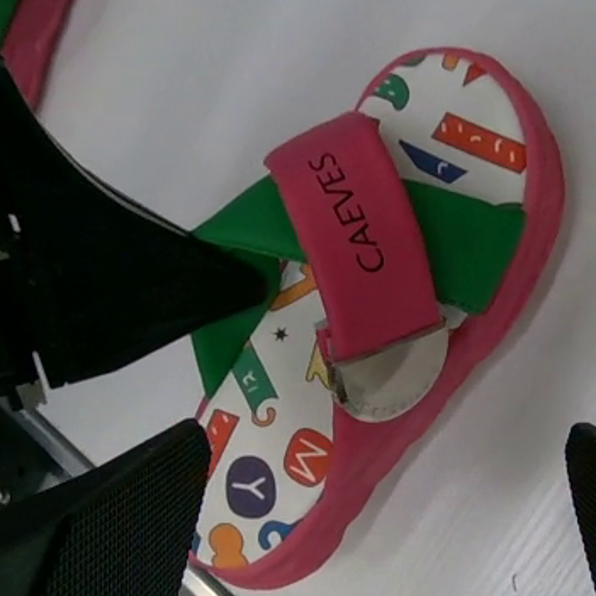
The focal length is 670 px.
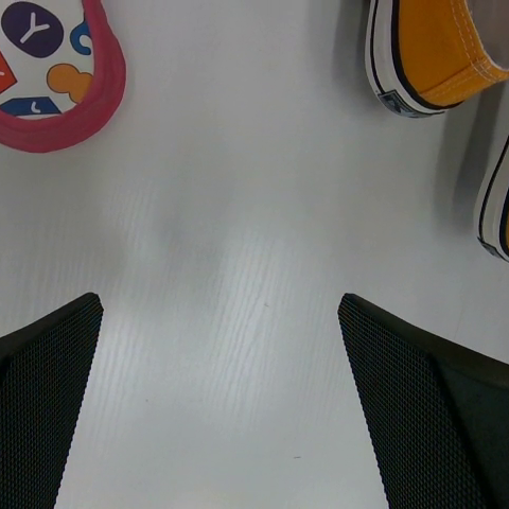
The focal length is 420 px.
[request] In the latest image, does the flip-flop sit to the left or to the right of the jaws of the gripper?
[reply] left
